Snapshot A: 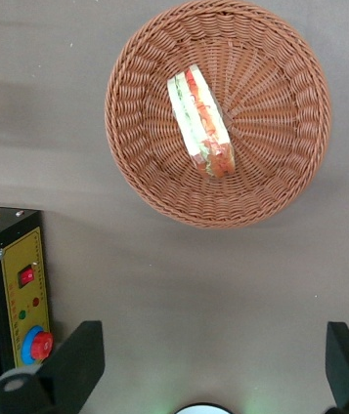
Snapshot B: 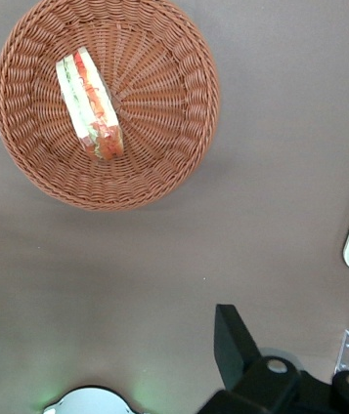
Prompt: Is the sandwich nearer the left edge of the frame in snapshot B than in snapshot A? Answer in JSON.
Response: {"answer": "yes"}

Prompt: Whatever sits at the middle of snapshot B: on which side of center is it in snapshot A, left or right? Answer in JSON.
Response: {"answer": "right"}

